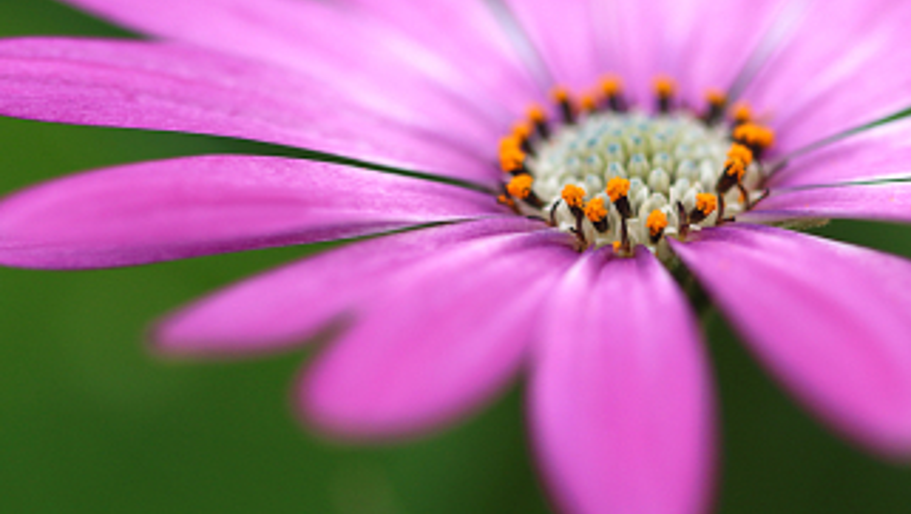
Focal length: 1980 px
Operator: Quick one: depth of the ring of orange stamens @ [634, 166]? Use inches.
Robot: It's about 3.9 inches away.
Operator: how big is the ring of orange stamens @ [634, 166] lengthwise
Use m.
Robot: Approximately 0.013 meters.
